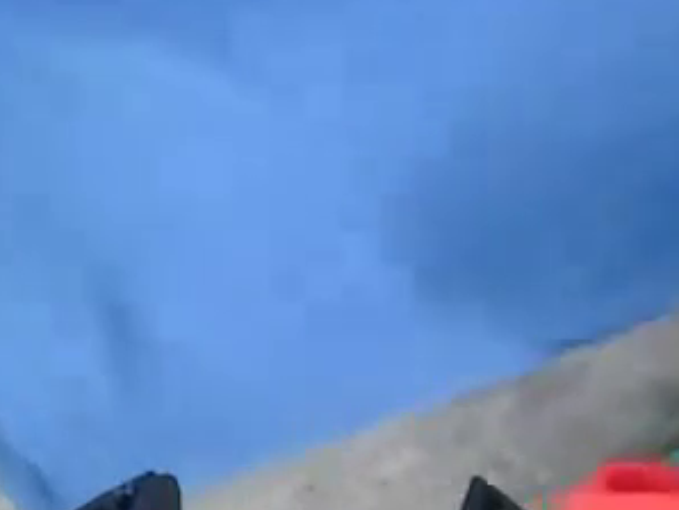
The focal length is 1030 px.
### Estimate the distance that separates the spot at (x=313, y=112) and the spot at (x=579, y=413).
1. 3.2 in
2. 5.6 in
1. 3.2 in

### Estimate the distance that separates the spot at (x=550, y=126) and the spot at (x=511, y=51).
0.6 in

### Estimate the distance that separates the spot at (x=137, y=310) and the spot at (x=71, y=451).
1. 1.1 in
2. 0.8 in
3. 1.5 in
3. 1.5 in

